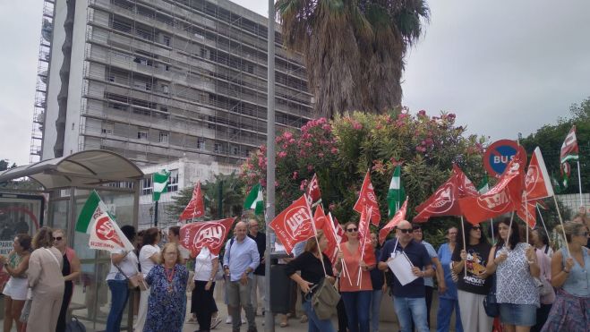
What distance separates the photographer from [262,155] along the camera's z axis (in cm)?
1204

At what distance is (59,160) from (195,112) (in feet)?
152

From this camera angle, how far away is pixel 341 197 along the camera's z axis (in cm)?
1087

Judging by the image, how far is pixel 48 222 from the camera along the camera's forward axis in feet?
32.2

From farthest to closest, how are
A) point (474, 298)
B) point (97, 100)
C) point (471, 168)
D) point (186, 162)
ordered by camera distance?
point (97, 100) → point (186, 162) → point (471, 168) → point (474, 298)

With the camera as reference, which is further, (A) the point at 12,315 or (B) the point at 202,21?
(B) the point at 202,21

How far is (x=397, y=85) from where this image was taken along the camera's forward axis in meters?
16.6

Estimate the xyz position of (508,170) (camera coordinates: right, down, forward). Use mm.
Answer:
(2442, 51, 6023)

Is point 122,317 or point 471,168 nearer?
point 122,317

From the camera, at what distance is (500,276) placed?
18.6ft

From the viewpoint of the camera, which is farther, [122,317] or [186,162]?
[186,162]

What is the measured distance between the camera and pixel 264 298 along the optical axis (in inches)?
332

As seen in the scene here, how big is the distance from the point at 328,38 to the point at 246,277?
9.48 metres

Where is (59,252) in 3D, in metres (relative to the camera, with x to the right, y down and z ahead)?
(-3.03, 1.12, 6.79)

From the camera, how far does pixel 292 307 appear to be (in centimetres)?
970

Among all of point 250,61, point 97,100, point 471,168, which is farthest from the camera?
point 250,61

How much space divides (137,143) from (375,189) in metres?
42.3

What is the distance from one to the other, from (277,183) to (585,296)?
7.20m

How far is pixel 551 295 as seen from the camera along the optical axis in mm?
6105

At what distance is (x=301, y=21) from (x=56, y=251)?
1149cm

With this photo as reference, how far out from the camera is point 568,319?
5227mm

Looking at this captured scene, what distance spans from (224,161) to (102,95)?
13.9 meters

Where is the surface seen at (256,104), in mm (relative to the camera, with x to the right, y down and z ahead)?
(-4292, -6887, 58844)
